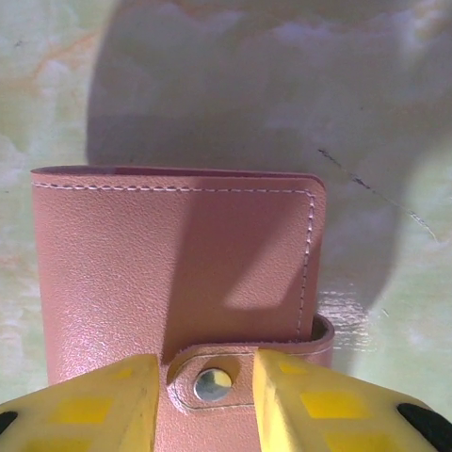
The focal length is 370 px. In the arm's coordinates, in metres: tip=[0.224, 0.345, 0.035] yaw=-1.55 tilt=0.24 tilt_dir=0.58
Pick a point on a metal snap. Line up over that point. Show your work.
Metal snap: at (213, 383)
Going straight down, the gripper lands at: (206, 370)
Offset right in the image ≈ 0.002 m
Offset up in the image ≈ -0.003 m
Image right, in the arm's axes = (cos(yaw), sin(yaw)) = (cos(-1.55), sin(-1.55)) = (0.021, -1.000)
Image up, in the arm's axes = (-sin(yaw), cos(yaw)) = (1.000, 0.021)
Move = offset right × image right + offset up × image up = 0.002 × (0.021, -1.000) + (-0.003) × (1.000, 0.021) = (-0.003, -0.002) m
Goal = tip + move = (0.224, 0.345) + (-0.003, -0.002) = (0.221, 0.343) m
Distance to move = √((-0.003)² + (-0.002)²) = 0.004 m
Lined up before the move (within 0.02 m)? 0.004 < 0.02, so yes
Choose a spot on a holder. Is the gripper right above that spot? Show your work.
Holder: at (178, 264)
Going straight down, the gripper lands at: (206, 370)
Offset right in the image ≈ -0.005 m
Offset up in the image ≈ 0.028 m
Image right, in the arm's axes = (cos(yaw), sin(yaw)) = (cos(-1.55), sin(-1.55)) = (0.021, -1.000)
Image up, in the arm's axes = (-sin(yaw), cos(yaw)) = (1.000, 0.021)
Move = offset right × image right + offset up × image up = -0.005 × (0.021, -1.000) + 0.028 × (1.000, 0.021) = (0.028, 0.006) m
Goal = tip + move = (0.224, 0.345) + (0.028, 0.006) = (0.252, 0.351) m
Distance to move = √(0.028² + 0.006²) = 0.029 m
Lined up (within 0.02 m)? 0.029 ≥ 0.02, so no
